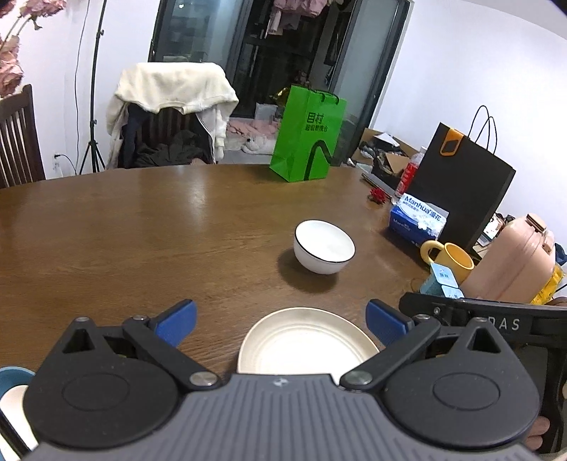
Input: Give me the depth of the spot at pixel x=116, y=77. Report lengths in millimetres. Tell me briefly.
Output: The depth of the spot at pixel x=116, y=77 is 1216 mm.
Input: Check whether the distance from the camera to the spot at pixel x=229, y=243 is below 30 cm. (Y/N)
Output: N.
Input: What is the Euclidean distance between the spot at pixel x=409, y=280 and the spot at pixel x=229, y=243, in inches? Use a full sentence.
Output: Measured point to point, the spot at pixel x=409, y=280 and the spot at pixel x=229, y=243 are 15.7 in apart.
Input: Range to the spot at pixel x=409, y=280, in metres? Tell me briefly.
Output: The spot at pixel x=409, y=280 sits 0.546 m from the camera.
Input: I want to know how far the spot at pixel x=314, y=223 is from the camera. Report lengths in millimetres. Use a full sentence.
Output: Along the camera's viewing axis, the spot at pixel x=314, y=223 is 516 mm out.
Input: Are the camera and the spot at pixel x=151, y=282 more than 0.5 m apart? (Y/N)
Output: N.
